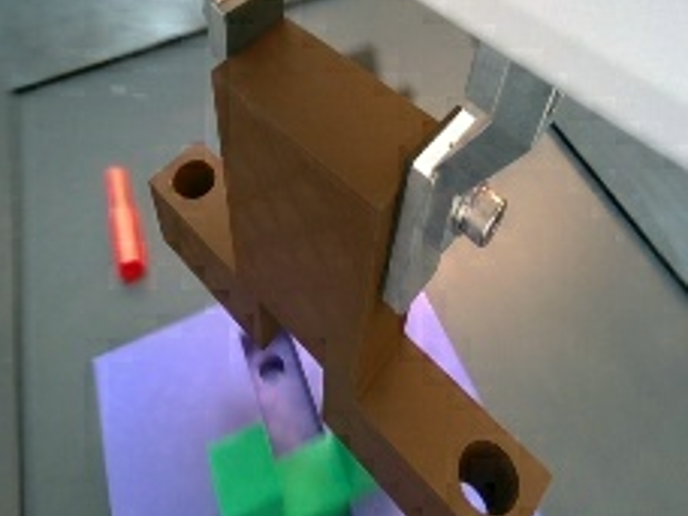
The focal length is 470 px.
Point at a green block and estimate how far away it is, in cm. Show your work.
Location: (245, 481)
Opposite edges: (219, 497), (278, 484)
Size in pixels = √((278 − 219)² + (497 − 484)²) = 60 px
Actual size ≈ 2.8 cm
Distance = focal length × actual size ÷ size in pixels = 470 × 2.8 ÷ 60 = 21.9 cm
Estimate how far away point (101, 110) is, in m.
0.534
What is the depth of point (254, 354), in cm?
34.2
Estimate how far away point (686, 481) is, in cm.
32.5
